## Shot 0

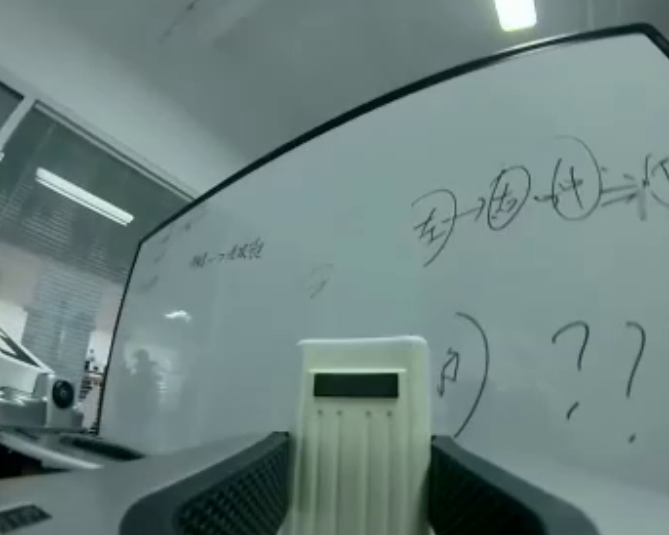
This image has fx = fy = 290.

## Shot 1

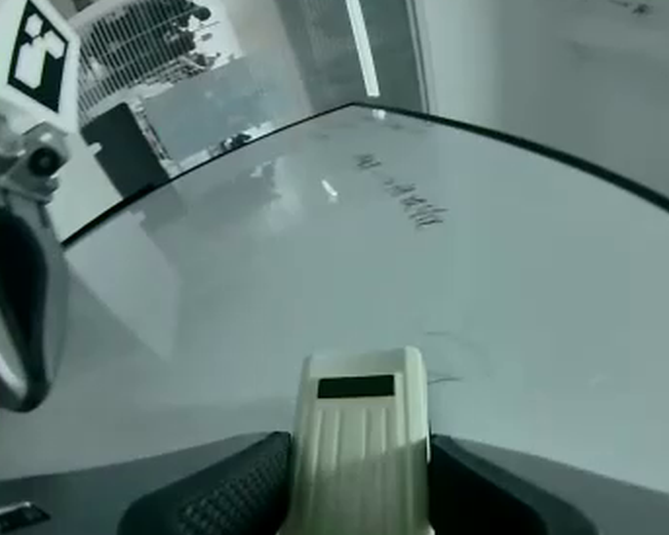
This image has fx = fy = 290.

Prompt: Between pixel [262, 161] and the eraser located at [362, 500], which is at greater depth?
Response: Pixel [262, 161]

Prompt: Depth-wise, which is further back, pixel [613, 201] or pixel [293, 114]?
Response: Pixel [293, 114]

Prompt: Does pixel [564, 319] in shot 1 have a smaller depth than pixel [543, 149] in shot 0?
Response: Yep

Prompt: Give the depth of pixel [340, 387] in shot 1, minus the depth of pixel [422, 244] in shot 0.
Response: -16.7 centimeters

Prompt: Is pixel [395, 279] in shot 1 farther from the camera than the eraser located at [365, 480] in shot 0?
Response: Yep

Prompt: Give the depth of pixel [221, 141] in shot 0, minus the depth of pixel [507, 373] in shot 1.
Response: 187.0 centimeters

